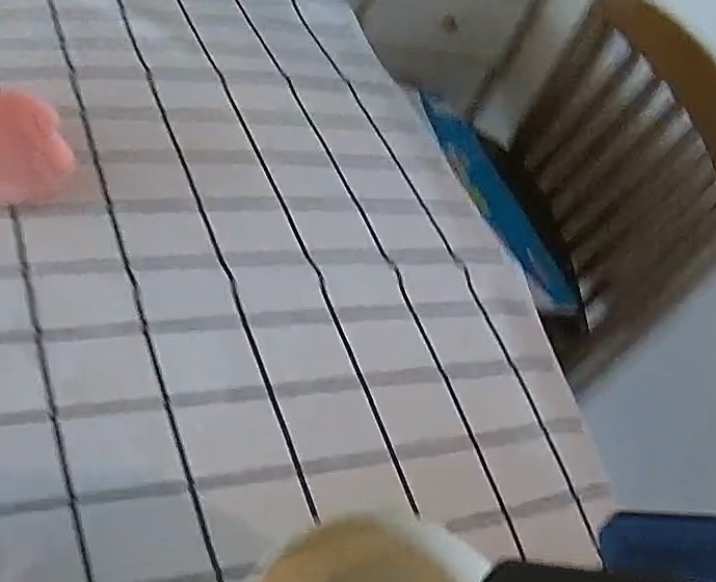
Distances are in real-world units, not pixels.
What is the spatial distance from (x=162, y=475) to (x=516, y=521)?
0.167m

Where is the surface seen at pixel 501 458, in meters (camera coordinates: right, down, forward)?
(0.071, 0.078, 0.368)

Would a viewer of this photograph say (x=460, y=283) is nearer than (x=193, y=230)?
No

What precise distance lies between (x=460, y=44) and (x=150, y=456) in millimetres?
1091

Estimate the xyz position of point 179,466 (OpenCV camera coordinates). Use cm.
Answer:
(-7.0, 6.9, 29.5)

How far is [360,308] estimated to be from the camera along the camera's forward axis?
39.4 cm

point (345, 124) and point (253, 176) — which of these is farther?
point (345, 124)

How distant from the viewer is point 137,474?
0.285 meters

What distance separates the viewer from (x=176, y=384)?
32.0 cm

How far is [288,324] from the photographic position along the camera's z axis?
367 millimetres

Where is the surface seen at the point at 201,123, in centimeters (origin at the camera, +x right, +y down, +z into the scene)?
(-8.8, -10.0, 44.4)

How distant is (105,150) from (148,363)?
0.140 meters

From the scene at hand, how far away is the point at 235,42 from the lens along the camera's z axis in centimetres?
52.1

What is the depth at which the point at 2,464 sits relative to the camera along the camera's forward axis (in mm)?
263

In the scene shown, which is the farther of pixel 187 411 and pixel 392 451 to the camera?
pixel 392 451

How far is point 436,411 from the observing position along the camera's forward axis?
370 mm

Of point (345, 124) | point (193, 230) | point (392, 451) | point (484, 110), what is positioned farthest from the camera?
point (484, 110)

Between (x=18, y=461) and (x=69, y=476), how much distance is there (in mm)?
20

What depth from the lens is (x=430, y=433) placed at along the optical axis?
36.0 centimetres

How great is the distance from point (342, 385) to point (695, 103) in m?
0.813

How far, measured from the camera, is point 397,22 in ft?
3.791

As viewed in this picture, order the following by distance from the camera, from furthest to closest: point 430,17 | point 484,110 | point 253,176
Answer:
point 484,110, point 430,17, point 253,176

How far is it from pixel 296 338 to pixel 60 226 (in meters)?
0.124
